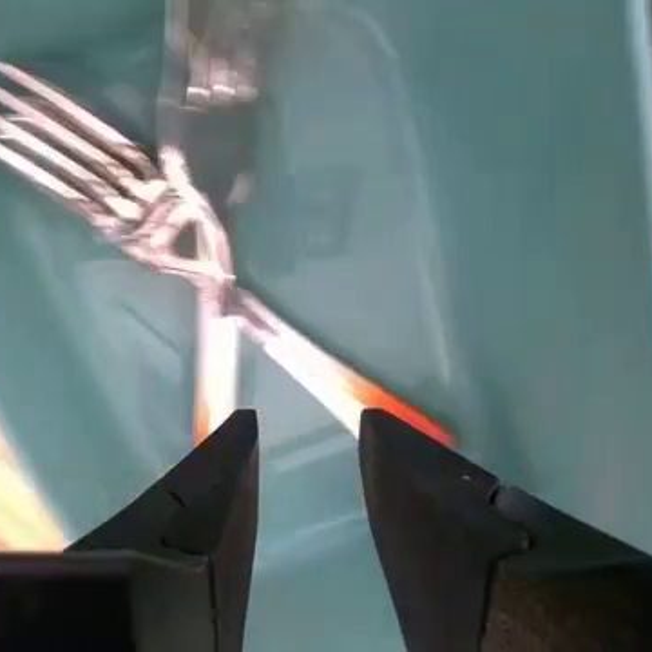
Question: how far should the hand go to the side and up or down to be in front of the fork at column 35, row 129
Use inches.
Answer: 2.9 in left; 2.0 in up

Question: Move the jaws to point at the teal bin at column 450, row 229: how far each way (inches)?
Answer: 1.8 in right; 0.8 in up

